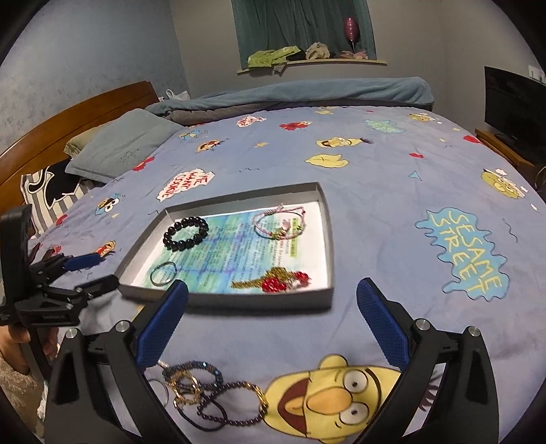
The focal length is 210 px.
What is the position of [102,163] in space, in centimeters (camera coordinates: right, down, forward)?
(-77.0, -28.1, 70.9)

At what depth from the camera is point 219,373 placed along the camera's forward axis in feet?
0.52

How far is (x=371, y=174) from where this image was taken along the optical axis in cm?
37.0

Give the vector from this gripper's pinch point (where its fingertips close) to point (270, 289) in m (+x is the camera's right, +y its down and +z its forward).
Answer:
(0.000, 0.033, 0.088)

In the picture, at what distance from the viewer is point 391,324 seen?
0.226ft

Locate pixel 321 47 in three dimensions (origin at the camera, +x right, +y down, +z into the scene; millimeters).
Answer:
(580, -1995, 1705)

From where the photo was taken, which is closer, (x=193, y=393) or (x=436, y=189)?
(x=193, y=393)

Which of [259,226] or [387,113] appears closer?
[259,226]

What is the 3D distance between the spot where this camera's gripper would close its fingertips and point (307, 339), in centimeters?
8.1

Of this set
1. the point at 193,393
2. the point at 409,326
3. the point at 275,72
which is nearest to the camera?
the point at 409,326

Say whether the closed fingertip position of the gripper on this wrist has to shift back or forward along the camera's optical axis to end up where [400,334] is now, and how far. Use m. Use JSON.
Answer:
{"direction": "back", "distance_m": 0.068}

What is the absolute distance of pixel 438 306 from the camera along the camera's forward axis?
15.1 centimetres

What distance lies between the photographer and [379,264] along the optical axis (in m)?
0.21

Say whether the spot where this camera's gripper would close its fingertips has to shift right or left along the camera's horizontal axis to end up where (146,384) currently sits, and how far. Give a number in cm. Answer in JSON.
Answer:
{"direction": "left", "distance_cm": 3.6}

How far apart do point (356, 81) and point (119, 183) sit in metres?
1.28

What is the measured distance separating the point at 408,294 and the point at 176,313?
8.22 inches

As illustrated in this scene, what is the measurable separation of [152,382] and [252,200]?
0.31m

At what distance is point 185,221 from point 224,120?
2.989 feet

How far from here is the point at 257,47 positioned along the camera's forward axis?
1.82m

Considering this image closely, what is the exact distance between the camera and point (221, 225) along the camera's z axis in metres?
0.34

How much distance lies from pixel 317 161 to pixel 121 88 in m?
1.73

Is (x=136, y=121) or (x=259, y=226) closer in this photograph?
(x=259, y=226)

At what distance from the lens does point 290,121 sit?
32.13 inches

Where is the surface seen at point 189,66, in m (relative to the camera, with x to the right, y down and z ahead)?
(-0.967, -1.883, 1.848)

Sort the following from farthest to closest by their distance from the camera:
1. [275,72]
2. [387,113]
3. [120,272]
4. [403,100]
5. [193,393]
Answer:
[275,72] > [403,100] > [387,113] > [120,272] > [193,393]

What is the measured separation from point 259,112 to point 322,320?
44.93 inches

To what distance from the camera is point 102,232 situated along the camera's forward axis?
16.59 inches
